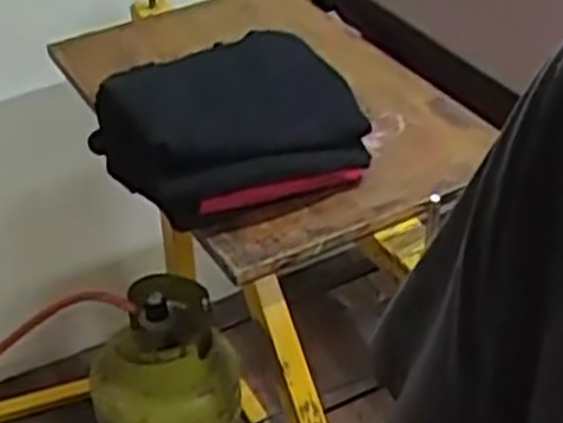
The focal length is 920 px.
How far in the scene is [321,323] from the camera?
80.58 inches

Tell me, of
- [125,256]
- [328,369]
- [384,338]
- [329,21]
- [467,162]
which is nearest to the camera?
[384,338]

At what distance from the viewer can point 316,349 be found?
2054mm

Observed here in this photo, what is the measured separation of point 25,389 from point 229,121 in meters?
1.020

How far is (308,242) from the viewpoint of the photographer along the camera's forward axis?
3.331 ft

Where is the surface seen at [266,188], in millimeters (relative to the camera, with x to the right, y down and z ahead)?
(-17, -26, 1030)

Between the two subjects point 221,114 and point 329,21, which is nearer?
point 221,114

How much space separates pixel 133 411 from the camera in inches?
58.11

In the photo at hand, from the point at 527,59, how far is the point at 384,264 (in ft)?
3.279

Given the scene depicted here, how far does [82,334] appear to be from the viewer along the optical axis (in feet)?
6.392

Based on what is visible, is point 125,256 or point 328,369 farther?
point 328,369

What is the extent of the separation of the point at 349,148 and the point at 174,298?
57.0 centimetres

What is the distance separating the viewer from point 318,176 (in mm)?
1055

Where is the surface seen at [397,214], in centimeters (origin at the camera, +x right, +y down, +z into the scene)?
(13.1, 0.3, 105.5)

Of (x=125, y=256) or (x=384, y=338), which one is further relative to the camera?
(x=125, y=256)

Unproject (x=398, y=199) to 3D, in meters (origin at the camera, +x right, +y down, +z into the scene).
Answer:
(0.138, -0.015, 1.106)

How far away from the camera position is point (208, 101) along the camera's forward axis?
1060mm

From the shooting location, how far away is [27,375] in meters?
1.918

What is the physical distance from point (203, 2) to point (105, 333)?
0.858 meters

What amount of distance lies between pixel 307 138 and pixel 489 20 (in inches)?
34.69

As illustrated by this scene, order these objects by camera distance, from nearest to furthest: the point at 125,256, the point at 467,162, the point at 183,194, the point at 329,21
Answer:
the point at 183,194
the point at 467,162
the point at 329,21
the point at 125,256

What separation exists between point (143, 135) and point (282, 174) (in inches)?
6.35

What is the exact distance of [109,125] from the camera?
1.093 m
